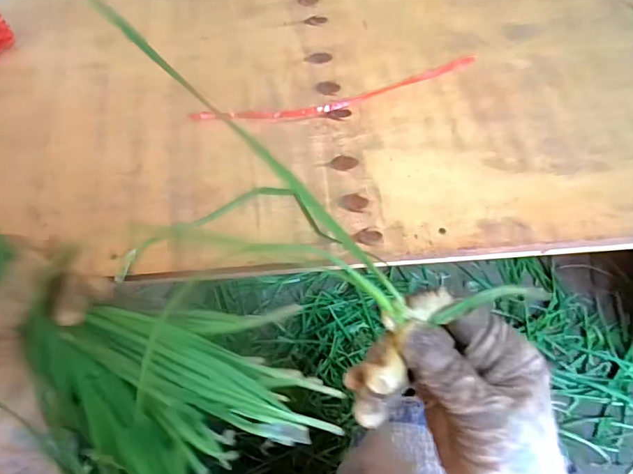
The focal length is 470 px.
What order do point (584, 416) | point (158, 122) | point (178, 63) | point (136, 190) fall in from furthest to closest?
point (584, 416)
point (178, 63)
point (158, 122)
point (136, 190)

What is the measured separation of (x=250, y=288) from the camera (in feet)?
3.480

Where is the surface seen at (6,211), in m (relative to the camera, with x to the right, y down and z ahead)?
(-0.299, -0.025, 0.411)

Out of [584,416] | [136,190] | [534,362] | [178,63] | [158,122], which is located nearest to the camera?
[534,362]

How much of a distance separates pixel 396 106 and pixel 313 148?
10.9 centimetres

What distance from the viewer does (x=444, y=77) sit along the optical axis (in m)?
0.565

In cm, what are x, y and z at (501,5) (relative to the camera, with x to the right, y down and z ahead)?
(21.6, -27.8, 63.8)

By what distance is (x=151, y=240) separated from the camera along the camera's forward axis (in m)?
0.424

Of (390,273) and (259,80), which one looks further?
(390,273)

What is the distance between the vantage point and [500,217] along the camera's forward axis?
0.469m

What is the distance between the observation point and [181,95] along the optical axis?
526 mm

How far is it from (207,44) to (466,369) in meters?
0.516

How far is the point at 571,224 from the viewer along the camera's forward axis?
466 millimetres

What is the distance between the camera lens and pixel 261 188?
47.1cm

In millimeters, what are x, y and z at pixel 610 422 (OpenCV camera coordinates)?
(565, 370, 987)

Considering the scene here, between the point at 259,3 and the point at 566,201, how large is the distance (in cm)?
43.6

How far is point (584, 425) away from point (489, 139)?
2.468 ft

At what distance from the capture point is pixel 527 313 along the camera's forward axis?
1.090 m

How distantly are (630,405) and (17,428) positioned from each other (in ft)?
3.702

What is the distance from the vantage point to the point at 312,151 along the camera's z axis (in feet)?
1.628

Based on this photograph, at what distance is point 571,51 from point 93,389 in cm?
61.2

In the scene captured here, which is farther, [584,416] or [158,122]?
[584,416]
